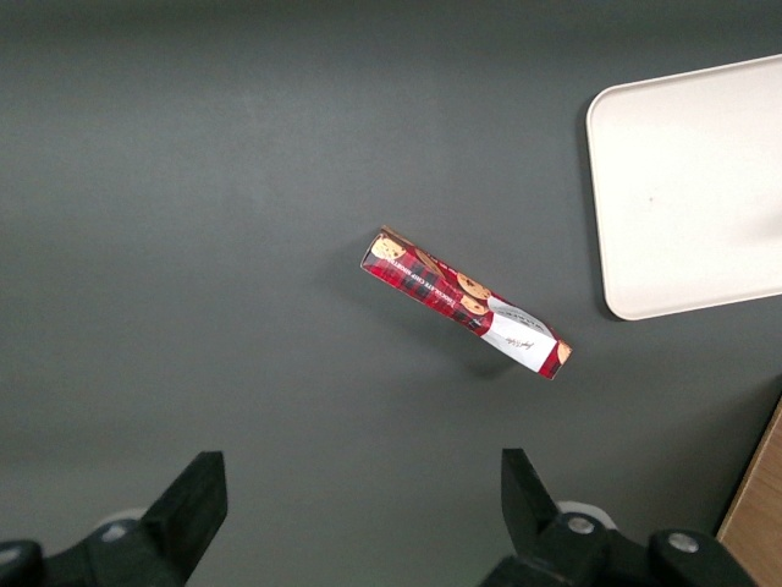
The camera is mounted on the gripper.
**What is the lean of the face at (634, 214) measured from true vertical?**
about 90°

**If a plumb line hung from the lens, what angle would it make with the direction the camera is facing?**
about 9°

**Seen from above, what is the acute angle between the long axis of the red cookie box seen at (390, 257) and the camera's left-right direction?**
about 31°

